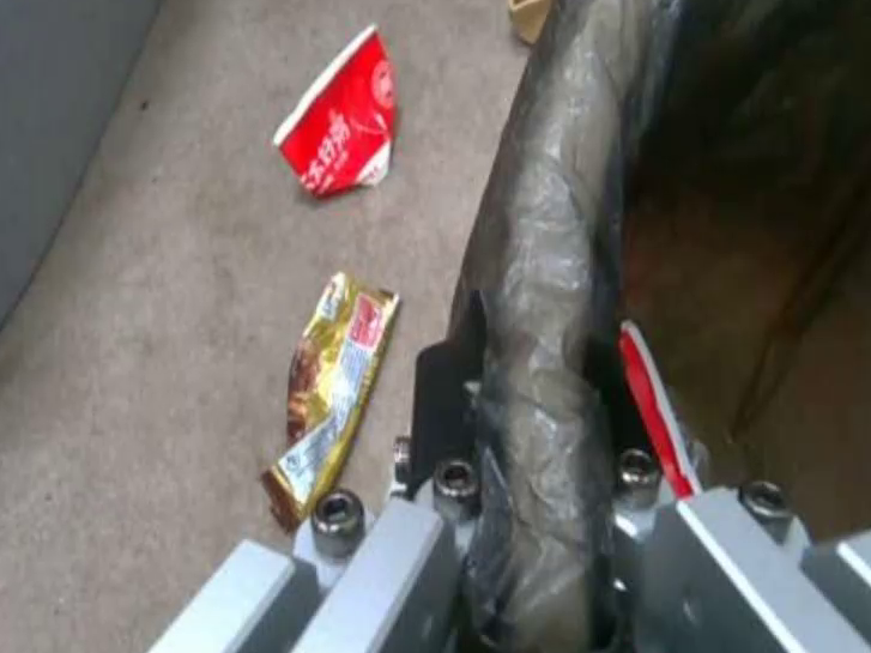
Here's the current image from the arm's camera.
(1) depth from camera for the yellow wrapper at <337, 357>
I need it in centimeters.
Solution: About 51.4 cm.
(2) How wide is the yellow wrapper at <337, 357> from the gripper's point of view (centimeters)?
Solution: About 6.3 cm across.
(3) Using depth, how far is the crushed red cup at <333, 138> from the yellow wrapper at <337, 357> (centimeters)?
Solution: Just about 20.7 cm.
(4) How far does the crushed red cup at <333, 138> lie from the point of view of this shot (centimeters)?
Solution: Around 62.5 cm.
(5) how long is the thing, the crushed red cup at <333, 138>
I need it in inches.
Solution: Around 5.7 in long.
